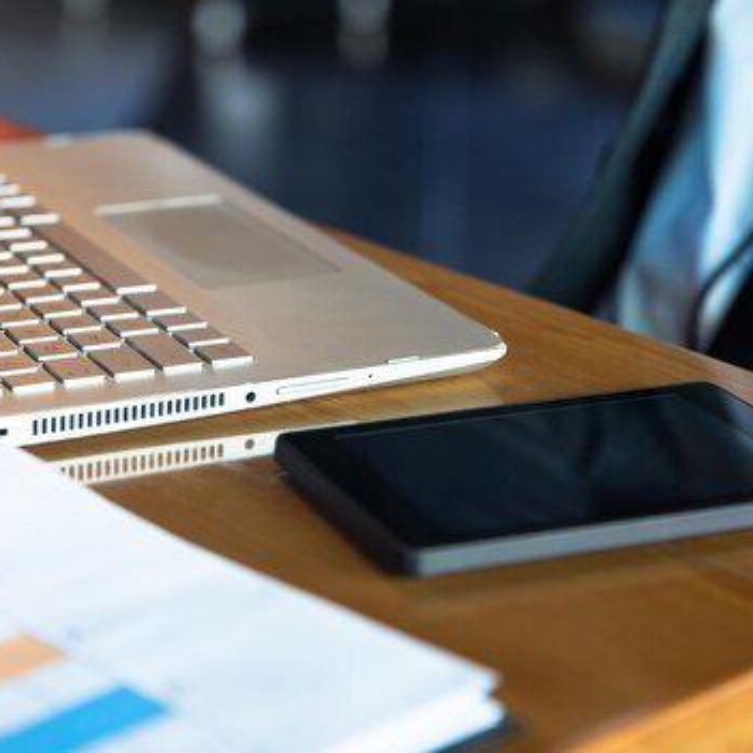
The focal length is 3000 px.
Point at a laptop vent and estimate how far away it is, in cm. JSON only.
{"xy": [125, 415], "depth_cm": 108.9}
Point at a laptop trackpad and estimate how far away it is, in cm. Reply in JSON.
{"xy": [215, 243], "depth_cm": 130.1}
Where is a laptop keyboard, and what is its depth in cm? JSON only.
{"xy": [9, 284], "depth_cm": 120.7}
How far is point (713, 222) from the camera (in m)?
1.63
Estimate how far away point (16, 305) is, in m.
1.18
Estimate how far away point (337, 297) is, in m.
1.23
